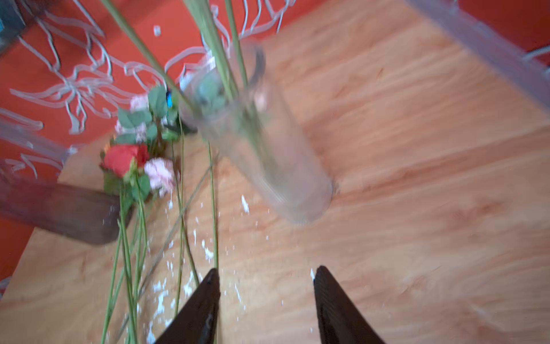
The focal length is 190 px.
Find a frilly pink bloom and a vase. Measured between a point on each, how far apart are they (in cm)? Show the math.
Frilly pink bloom: at (159, 167), depth ~ 37.7 cm
Vase: at (251, 127), depth ~ 12.7 cm
Gap in the image plane ~ 20.4 cm
Depth gap = 37.7 - 12.7 = 25.0 cm
Distance = sqrt(gap in the image plane**2 + depth gap**2) = sqrt(20.4**2 + 25.0**2) = 32.3 cm
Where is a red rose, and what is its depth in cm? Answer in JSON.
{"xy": [121, 153], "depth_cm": 35.9}
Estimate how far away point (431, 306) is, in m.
0.181
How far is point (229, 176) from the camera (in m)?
0.356
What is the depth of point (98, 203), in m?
0.377
